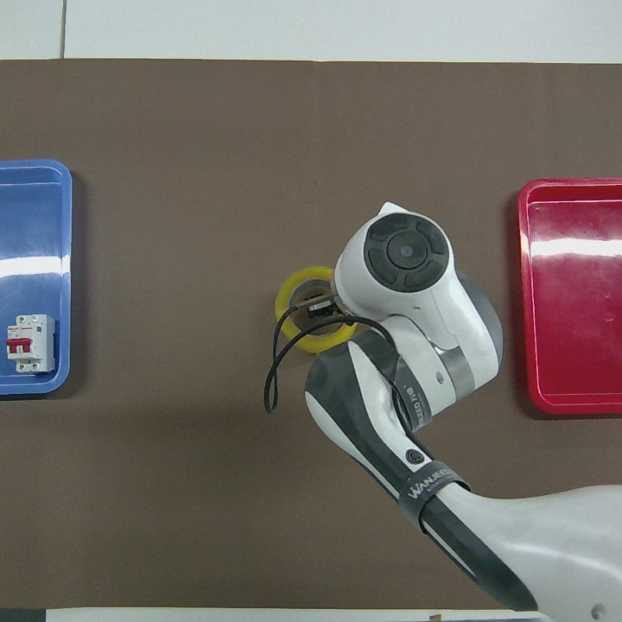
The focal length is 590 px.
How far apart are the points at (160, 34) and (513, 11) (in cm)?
54.7
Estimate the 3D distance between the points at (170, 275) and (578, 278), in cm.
59.2
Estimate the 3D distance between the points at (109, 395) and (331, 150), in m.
0.48
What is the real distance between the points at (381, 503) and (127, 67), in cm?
74.2
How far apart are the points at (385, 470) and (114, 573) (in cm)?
54.3
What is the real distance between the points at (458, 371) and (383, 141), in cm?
48.8
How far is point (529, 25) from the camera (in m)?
0.91
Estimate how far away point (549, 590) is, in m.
0.37
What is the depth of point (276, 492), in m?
0.83
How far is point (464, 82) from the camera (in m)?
0.89
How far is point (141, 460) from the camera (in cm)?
83.8
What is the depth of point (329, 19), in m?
0.92
